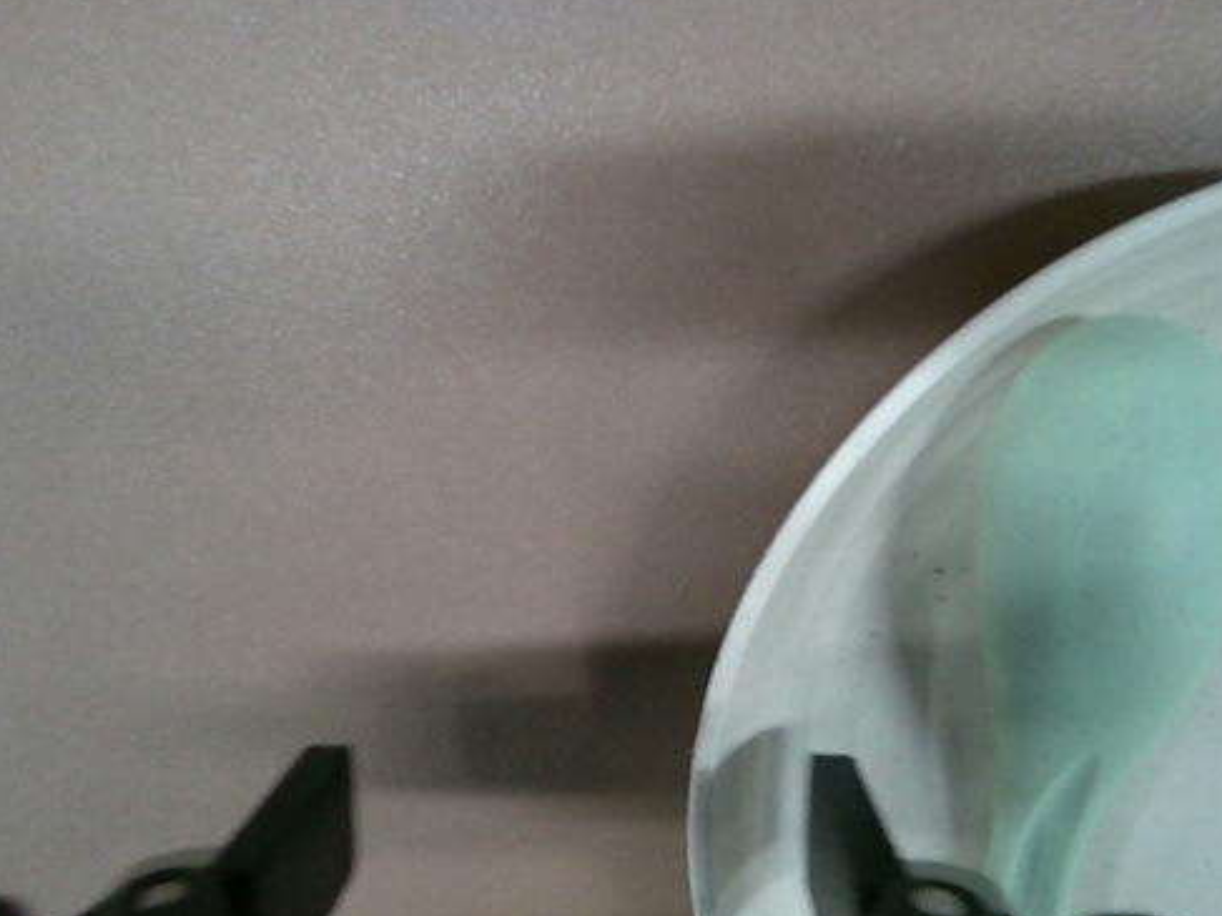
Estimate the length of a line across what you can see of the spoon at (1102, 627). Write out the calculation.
Physical size ~ 3.5 cm
Edge pixels: (985, 614), (1221, 642)
Size in the image = sqrt((1221 - 985)**2 + (642 - 614)**2) = 238 px
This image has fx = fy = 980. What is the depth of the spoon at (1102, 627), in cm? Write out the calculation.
Depth = focal length * physical size / size in the image = 980 * 3.5 / 238 = 14.4 cm
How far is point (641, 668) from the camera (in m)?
0.168
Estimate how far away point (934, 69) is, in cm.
14.1
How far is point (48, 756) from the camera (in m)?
0.182
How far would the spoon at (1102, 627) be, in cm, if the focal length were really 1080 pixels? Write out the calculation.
Depth = focal length * physical size / size in the image = 1080 * 3.5 / 238 = 15.9 cm
